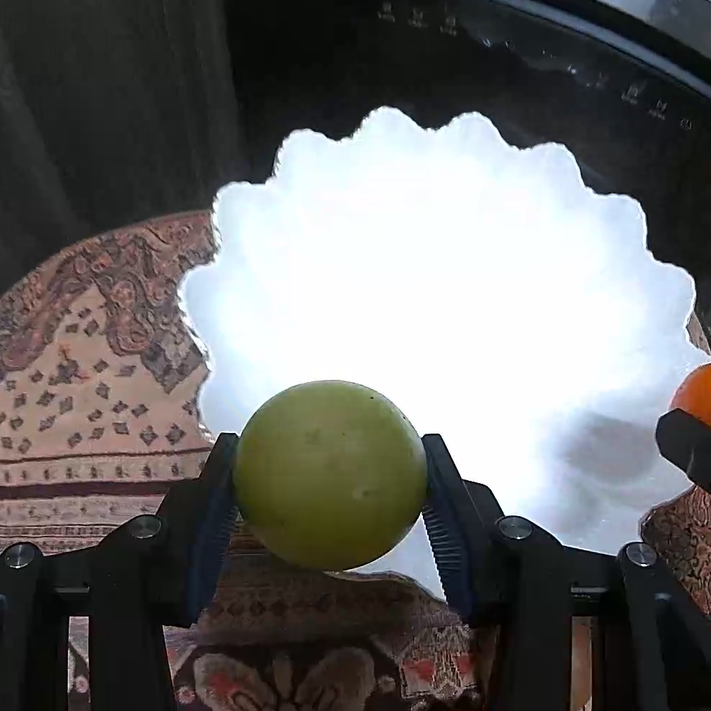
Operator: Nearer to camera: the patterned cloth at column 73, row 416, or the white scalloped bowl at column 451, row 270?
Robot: the patterned cloth
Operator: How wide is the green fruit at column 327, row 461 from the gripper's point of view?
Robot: 4.3 centimetres
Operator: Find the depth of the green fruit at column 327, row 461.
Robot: 8.6 centimetres
